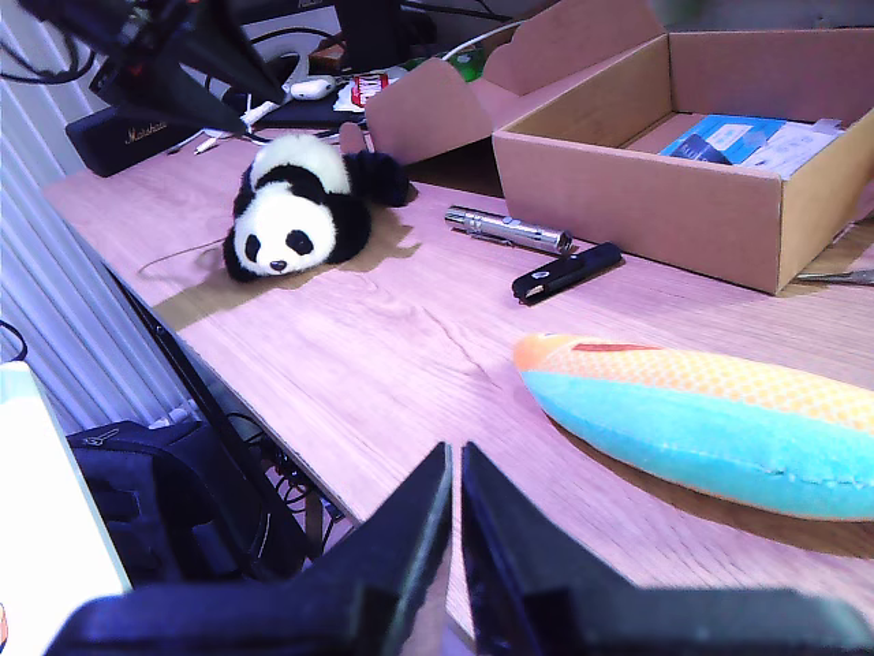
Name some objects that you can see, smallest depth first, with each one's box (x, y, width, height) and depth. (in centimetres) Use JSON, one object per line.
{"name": "blue orange plush fish", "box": [515, 335, 359, 186], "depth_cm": 20.5}
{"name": "silver flashlight", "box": [445, 205, 127, 49], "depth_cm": 43.9}
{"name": "panda plush toy", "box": [223, 134, 185, 148], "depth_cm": 46.7}
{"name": "open cardboard box", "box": [366, 0, 508, 292], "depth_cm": 48.1}
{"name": "white computer mouse", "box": [290, 75, 47, 26], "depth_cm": 84.5}
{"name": "black Marshall speaker", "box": [66, 107, 131, 71], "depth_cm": 85.5}

